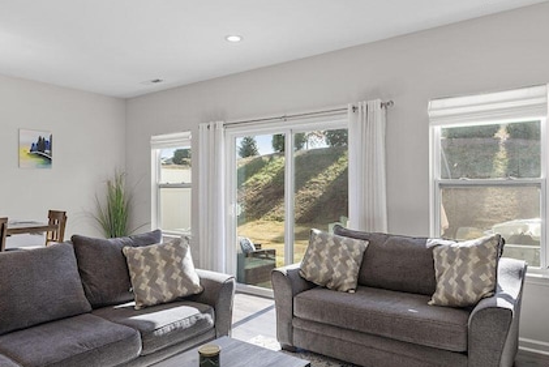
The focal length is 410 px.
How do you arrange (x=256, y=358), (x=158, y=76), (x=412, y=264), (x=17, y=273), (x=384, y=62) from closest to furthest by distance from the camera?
(x=256, y=358) < (x=17, y=273) < (x=412, y=264) < (x=384, y=62) < (x=158, y=76)

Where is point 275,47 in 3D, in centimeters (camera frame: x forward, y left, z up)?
(403, -1, 133)

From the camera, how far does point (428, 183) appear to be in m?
3.58

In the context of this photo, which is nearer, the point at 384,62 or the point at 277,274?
the point at 277,274

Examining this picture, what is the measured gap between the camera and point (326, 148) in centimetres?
435

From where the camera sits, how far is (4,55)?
163 inches

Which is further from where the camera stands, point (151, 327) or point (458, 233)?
point (458, 233)

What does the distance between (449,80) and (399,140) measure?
0.64m

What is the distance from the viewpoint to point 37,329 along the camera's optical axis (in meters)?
2.27

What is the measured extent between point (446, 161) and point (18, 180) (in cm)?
481

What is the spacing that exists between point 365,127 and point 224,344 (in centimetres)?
246

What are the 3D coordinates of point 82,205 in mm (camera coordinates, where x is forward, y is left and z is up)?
(5593, 2648, -310)

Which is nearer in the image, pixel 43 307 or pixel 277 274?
pixel 43 307

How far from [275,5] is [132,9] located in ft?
3.63

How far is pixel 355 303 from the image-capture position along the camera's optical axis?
9.09ft

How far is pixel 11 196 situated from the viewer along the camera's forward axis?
15.9ft

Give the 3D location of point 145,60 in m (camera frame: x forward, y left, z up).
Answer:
(4.39, 1.39, 1.31)

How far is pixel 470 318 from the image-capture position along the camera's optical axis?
7.69 ft

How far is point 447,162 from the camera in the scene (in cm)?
356

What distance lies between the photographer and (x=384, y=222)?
3.73 metres

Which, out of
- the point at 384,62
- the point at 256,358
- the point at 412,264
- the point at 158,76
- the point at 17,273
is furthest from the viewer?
the point at 158,76

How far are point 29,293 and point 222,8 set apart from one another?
237 centimetres

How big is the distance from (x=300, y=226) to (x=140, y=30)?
253cm
